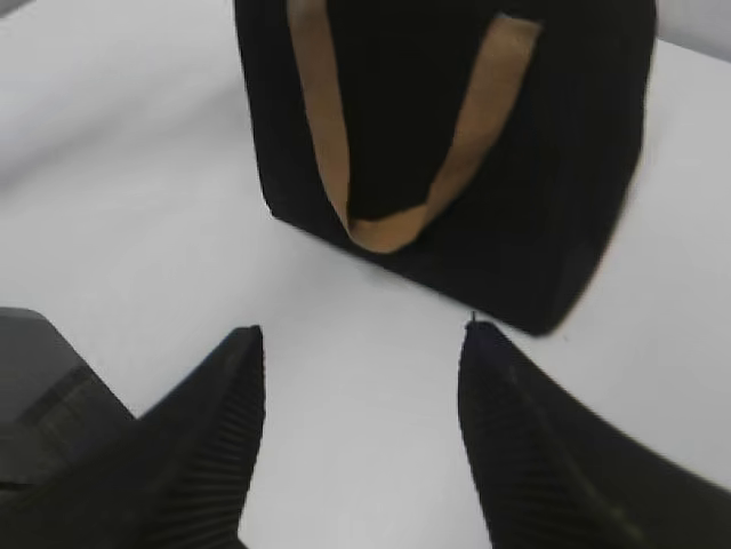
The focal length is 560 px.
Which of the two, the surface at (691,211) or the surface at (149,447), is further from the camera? The surface at (691,211)
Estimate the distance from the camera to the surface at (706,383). 33.8 centimeters
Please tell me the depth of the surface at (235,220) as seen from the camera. 46.4 centimeters
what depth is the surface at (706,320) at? 36.0 centimeters
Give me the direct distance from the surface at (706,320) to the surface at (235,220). 34.9 centimeters
